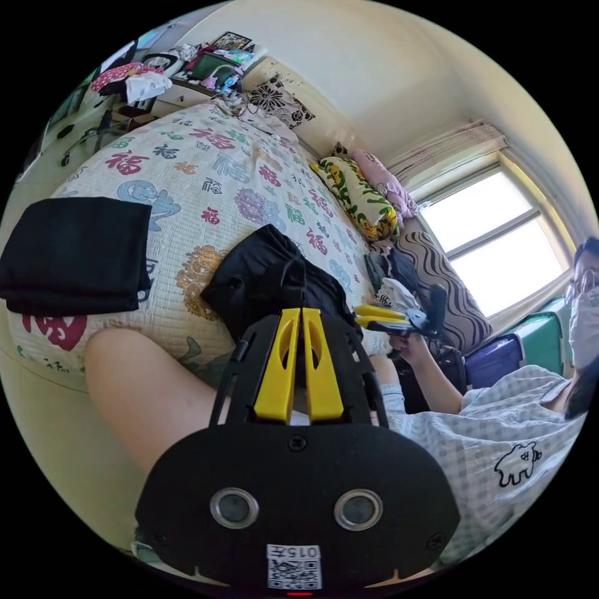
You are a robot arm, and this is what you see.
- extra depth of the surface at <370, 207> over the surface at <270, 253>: 87 centimetres.
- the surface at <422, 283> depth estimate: 131 centimetres.
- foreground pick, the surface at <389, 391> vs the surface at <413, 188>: The surface at <389, 391>.
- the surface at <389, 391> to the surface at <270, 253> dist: 62 centimetres.
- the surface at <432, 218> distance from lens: 179 centimetres.
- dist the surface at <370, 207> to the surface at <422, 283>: 83 centimetres.
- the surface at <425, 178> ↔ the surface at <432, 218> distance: 55 centimetres.
